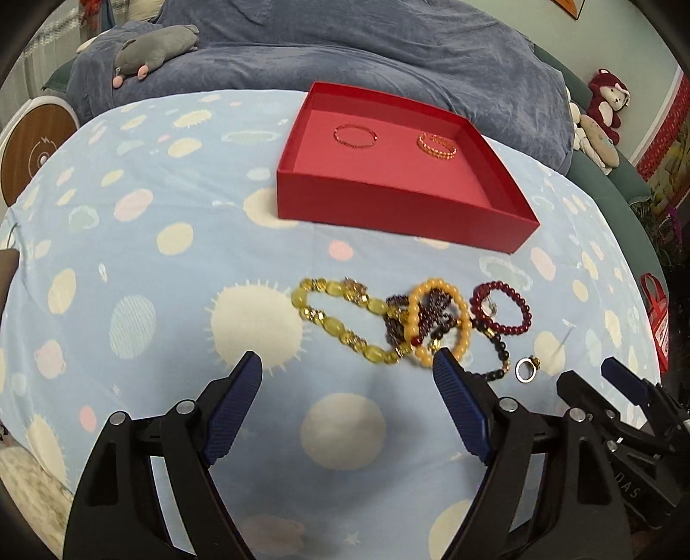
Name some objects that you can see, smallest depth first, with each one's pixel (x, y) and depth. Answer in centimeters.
1. gold bracelet: [464, 323]; 18.2 cm
2. dark brown bead bracelet: [432, 313]; 18.3 cm
3. gold bracelet: [352, 291]; 18.4 cm
4. dark red bead bracelet: [482, 291]; 20.6 cm
5. red box: [470, 198]; 28.1 cm
6. gold bracelet: [452, 150]; 33.5 cm

